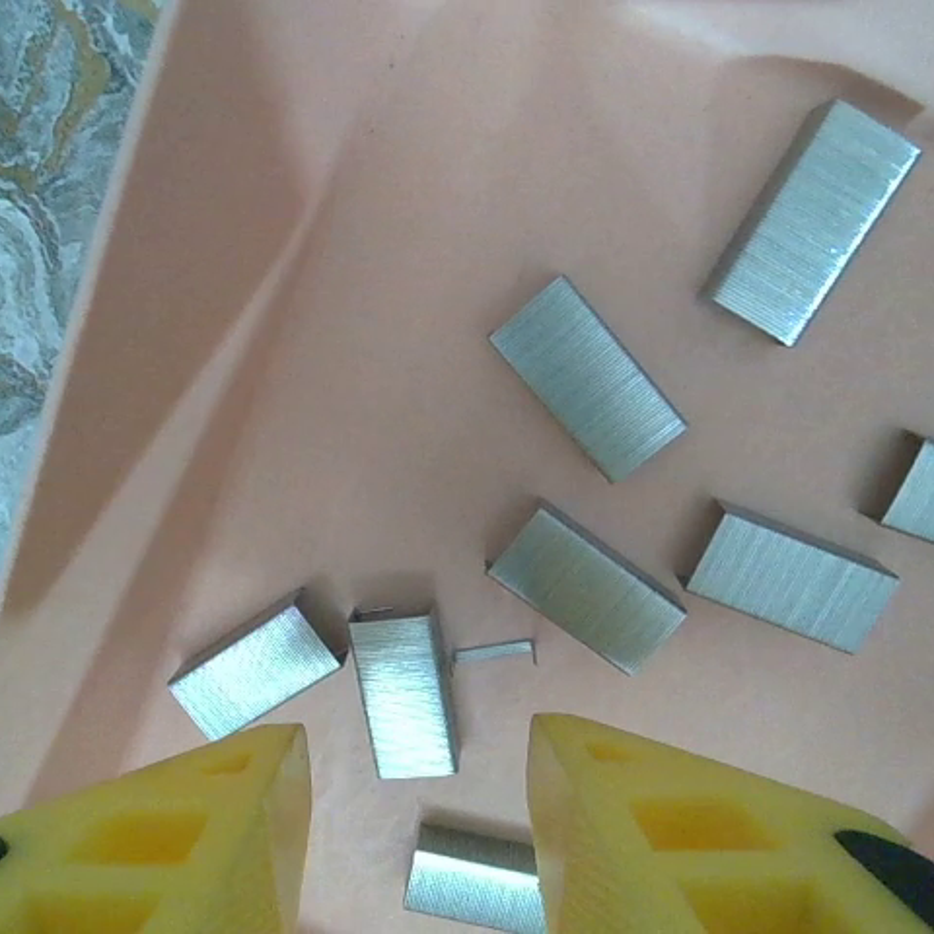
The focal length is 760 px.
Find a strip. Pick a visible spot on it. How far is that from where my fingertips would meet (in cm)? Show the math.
Where the fingertips would meet: at (419, 755), depth ≈ 9.3 cm
Strip: at (833, 183), depth ≈ 8.9 cm
Forward = object depth - fingertip depth = 8.9 - 9.3 = -0.4 cm
Right of the fingertips ≈ 4.9 cm
Down from the fingertips ≈ -6.9 cm
Straight-line distance = sqrt(forward^2 + right^2 + down^2) = sqrt((-0.4)^2 + 4.9^2 + (-6.9)^2) = 8.5 cm
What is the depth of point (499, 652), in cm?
11.4
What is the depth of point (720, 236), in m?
0.10
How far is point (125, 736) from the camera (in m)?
0.12
